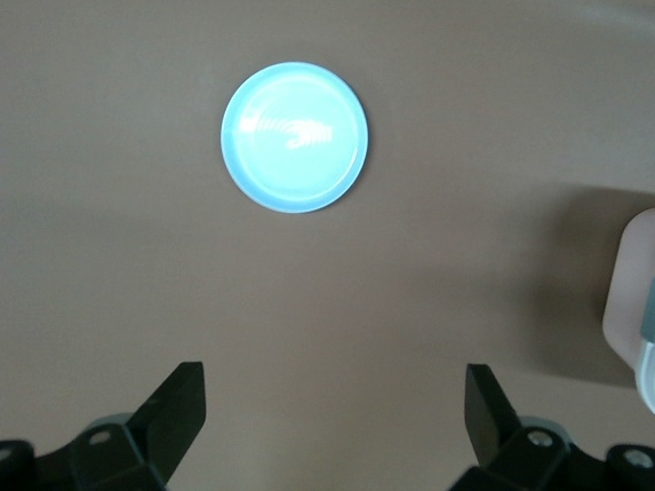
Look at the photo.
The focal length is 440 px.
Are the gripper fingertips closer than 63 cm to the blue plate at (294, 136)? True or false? true
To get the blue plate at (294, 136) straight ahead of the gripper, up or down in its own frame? up
